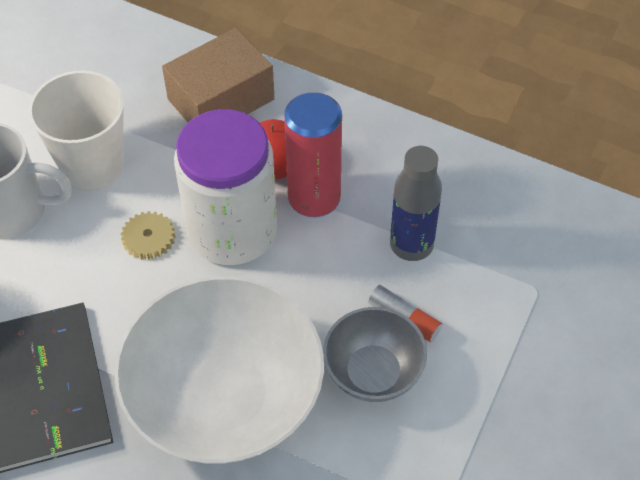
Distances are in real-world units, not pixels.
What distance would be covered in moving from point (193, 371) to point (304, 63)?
1533 mm

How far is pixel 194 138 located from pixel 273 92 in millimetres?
216

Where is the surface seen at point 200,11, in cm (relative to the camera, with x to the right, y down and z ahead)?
(-26.8, -51.3, 257.8)

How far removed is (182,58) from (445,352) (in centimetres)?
41.2

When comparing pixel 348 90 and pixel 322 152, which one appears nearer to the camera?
pixel 322 152

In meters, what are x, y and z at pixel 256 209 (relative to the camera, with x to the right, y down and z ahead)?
(-0.058, -0.028, 1.047)

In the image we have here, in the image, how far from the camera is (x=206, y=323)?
1054 millimetres

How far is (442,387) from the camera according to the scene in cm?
103.8

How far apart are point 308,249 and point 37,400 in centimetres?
29.3

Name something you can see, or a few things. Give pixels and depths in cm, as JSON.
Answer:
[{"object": "can", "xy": [313, 153], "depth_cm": 105.4}, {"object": "cup", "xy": [78, 118], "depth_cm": 116.7}]

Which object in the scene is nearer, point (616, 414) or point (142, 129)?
point (616, 414)

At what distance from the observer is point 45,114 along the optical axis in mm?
1131

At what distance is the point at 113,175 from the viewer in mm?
1159

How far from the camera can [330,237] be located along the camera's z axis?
44.49 inches

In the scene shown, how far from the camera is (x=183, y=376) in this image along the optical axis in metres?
1.040

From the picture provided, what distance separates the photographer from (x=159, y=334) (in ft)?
3.398

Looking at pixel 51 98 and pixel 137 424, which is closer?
pixel 137 424

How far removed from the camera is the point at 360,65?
2.485 m
